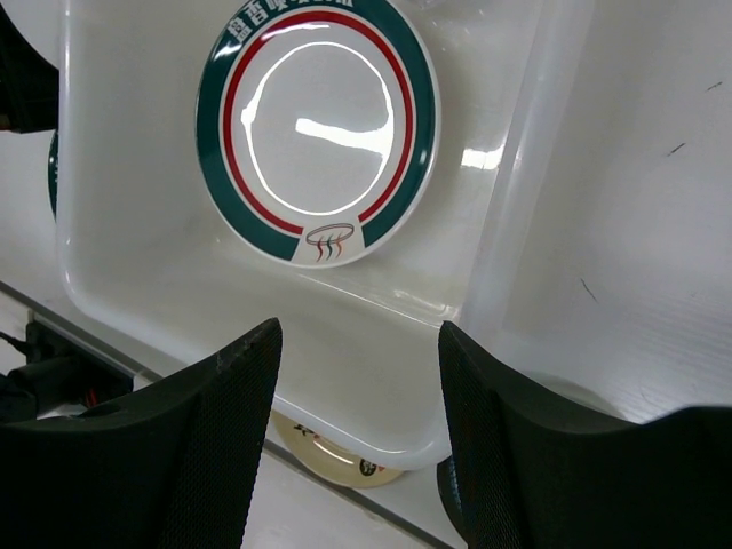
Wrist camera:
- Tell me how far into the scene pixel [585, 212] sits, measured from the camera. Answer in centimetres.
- The distance from the camera to pixel [585, 212] is 28.3cm.
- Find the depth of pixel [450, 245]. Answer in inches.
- From the viewpoint of this photo, pixel [450, 245] is 12.7in away.
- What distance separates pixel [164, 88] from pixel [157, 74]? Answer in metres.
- The Euclidean distance from pixel [164, 88] to pixel [157, 74] measures 0.011m.
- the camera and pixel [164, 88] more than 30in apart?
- No.
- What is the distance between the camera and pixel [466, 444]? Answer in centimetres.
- From the lens, pixel [466, 444] is about 10.0cm away.
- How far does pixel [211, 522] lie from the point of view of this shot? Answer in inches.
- Pixel [211, 522] sits 3.4in from the camera.
